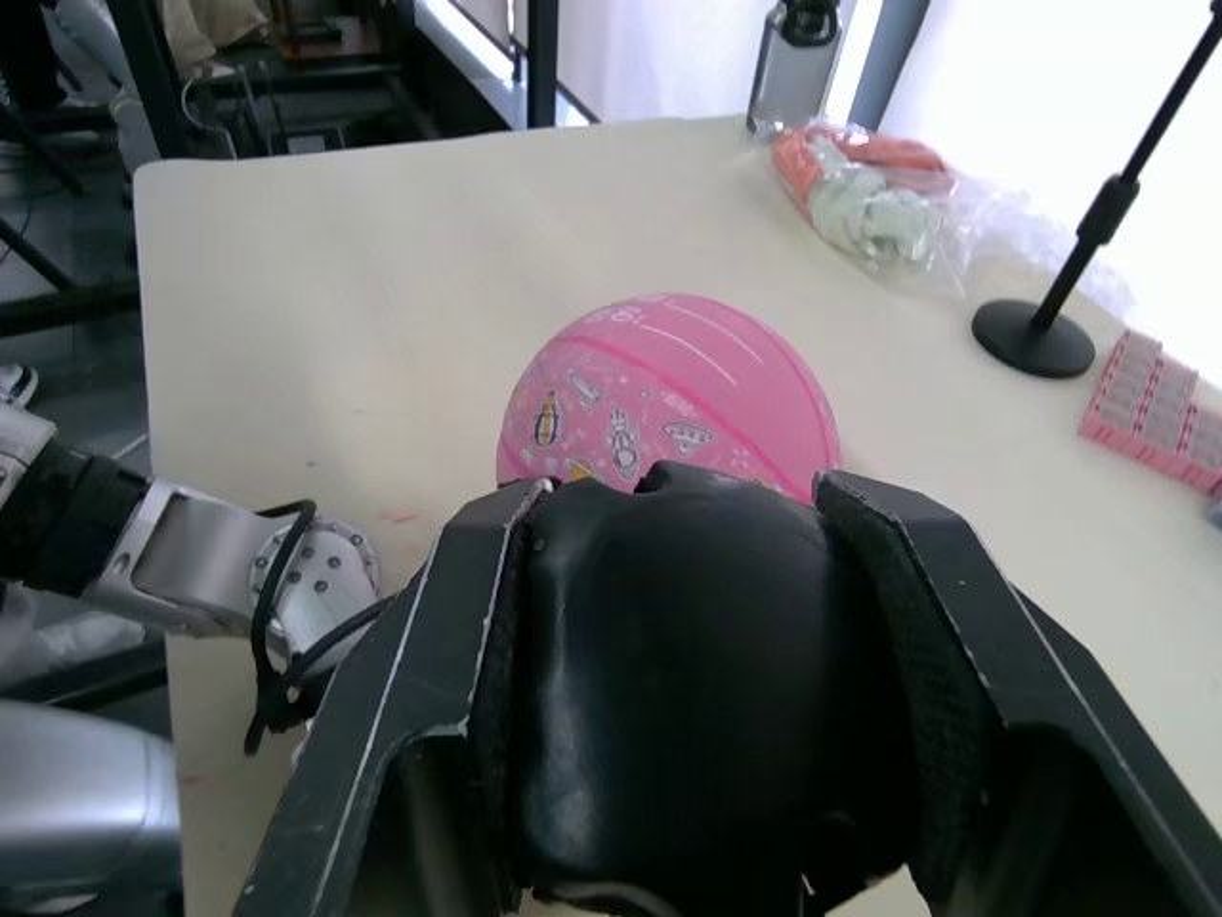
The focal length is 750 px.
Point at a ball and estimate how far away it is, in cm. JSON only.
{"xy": [676, 377], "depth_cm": 32.9}
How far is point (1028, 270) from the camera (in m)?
0.74
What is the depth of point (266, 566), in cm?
32.4
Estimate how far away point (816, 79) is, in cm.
83.9
